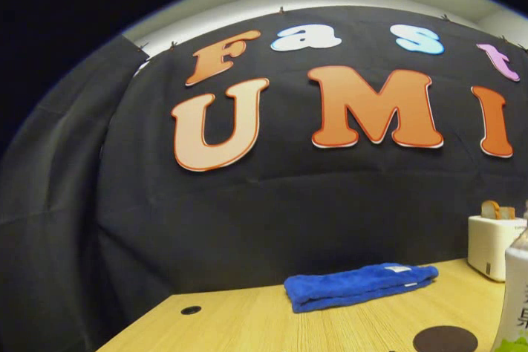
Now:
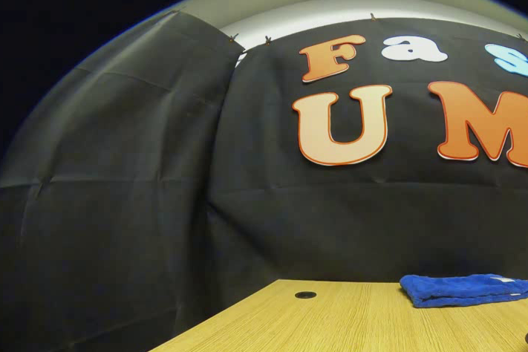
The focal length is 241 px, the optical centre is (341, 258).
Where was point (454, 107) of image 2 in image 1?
[334, 91]
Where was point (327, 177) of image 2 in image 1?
[203, 182]
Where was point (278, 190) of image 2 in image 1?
[156, 203]
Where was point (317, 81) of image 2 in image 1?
[199, 83]
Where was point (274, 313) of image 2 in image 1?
[157, 333]
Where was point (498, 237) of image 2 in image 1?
[388, 224]
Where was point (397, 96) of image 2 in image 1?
[275, 88]
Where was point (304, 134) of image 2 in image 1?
[179, 141]
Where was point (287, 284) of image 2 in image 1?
[178, 300]
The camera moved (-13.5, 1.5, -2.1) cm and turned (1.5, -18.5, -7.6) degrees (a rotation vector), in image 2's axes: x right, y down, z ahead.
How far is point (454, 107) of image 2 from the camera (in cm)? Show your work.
Match in image 1: (334, 91)
Lens distortion: too large to triangulate
Depth by eye ≈ 56.9 cm
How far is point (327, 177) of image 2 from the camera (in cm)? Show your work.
Match in image 1: (203, 182)
Lens distortion: too large to triangulate
Depth by eye ≈ 73.3 cm
